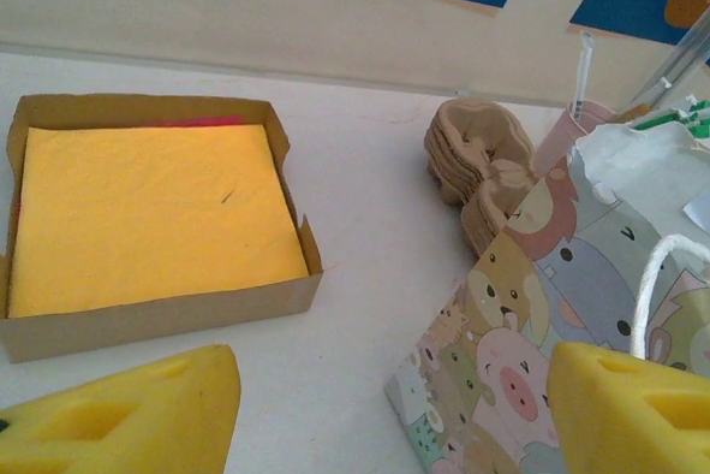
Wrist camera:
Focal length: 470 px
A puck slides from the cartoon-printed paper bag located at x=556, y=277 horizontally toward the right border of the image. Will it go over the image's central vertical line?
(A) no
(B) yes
A
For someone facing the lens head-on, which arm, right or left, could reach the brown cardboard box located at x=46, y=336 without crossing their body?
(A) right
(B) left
A
